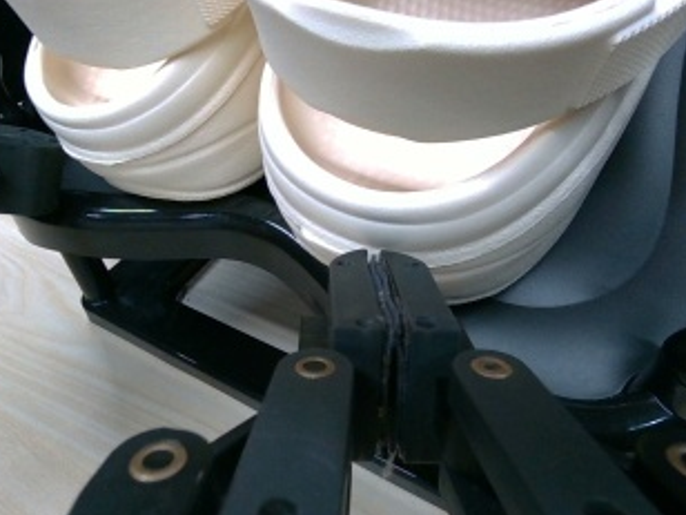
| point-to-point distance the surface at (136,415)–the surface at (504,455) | 22.1 centimetres |
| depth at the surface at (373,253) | 11.6 centimetres |
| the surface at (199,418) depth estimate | 23.1 centimetres |
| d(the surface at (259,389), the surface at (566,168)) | 17.1 centimetres |
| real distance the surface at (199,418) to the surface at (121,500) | 19.6 centimetres |
